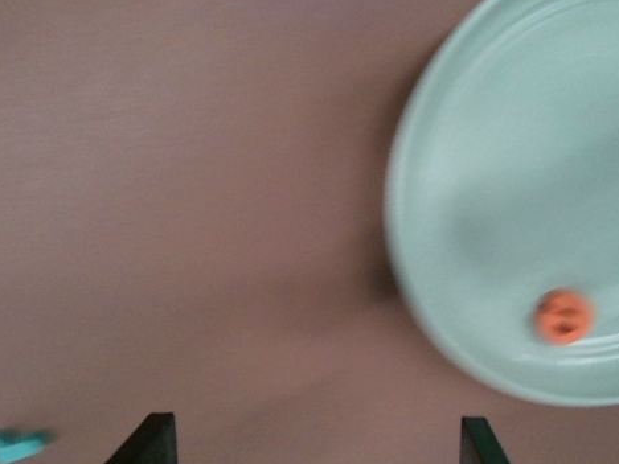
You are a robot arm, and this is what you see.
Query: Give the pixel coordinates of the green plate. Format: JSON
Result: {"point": [525, 83]}
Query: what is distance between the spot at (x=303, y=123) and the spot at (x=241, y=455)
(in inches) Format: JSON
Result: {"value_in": 7.0}
